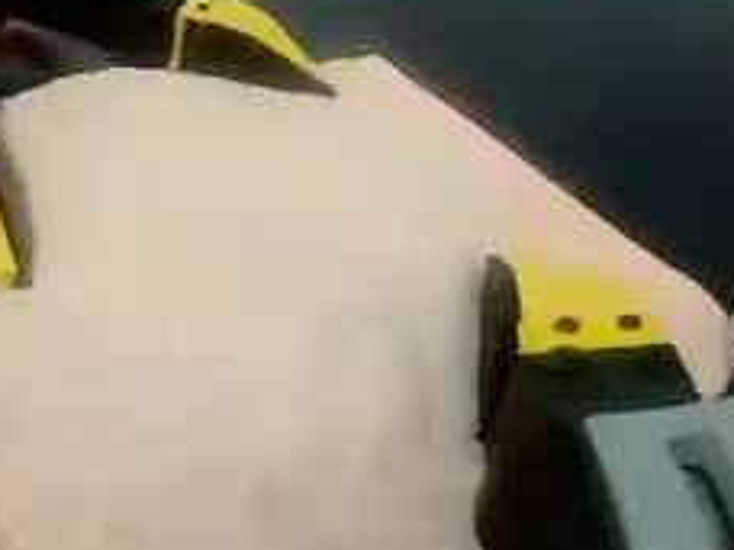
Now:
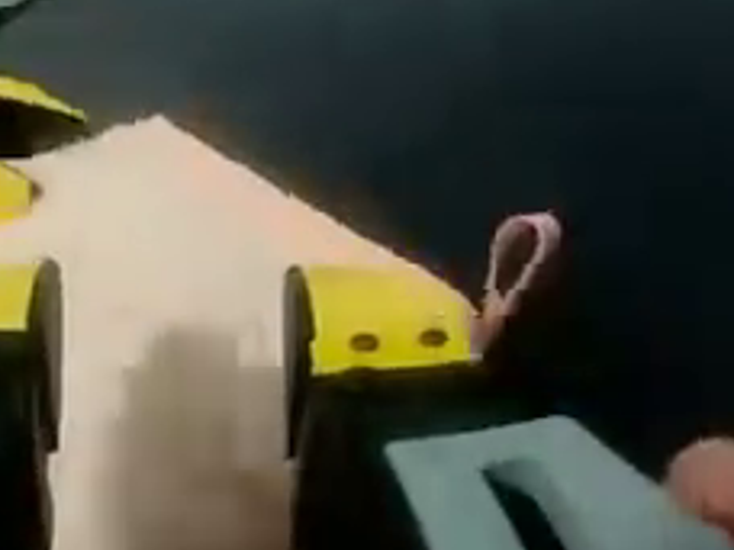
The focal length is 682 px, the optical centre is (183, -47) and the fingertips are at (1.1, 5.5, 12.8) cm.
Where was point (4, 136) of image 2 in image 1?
[228, 70]
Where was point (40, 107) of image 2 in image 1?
[275, 52]
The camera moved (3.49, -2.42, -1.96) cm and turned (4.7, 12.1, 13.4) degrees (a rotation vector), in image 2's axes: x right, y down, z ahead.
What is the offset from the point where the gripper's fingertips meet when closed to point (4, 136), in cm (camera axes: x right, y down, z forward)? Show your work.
In image 1: (228, 70)
Lens distortion: too large to triangulate
Depth ~ 27.4 cm
Right of the camera ~ -7.6 cm
Down from the camera ~ 7.8 cm
Offset = (right, down, depth) - fingertips = (-7.6, 7.8, 27.4) - (1.1, 5.5, 12.8) = (-8.7, 2.3, 14.6) cm
Between the fingers? no
